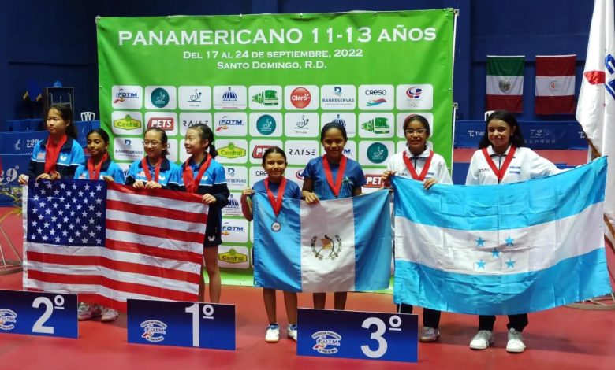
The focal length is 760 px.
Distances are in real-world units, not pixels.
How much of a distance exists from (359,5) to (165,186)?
17850 millimetres

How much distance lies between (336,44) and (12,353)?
154 inches

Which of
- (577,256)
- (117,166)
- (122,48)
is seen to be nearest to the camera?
(577,256)

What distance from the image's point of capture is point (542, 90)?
23.7 m

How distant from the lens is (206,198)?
225 inches

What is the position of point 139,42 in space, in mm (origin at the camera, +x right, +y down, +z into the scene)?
(-1685, -1431, 7594)

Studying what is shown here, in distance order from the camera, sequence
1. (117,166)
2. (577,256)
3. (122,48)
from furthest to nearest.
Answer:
(122,48) > (117,166) > (577,256)

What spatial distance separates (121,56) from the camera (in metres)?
7.66

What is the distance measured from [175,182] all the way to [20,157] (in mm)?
6980

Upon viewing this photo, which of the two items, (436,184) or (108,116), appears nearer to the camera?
(436,184)

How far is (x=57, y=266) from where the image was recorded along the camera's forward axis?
6.23m

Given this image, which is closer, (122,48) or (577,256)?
(577,256)

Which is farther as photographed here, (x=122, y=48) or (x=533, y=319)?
(x=122, y=48)

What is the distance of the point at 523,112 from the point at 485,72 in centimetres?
181

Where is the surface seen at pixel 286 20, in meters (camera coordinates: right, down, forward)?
(-0.20, -1.58, 7.25)

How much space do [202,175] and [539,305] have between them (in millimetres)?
2702

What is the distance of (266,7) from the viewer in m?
22.7

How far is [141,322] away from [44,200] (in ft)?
4.58

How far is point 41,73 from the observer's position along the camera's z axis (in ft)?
72.3

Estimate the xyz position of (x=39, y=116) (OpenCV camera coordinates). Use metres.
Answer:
(-7.72, -1.96, 21.70)

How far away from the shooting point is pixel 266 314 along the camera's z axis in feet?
21.2

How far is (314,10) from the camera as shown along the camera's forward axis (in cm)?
2319

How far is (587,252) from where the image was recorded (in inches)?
209
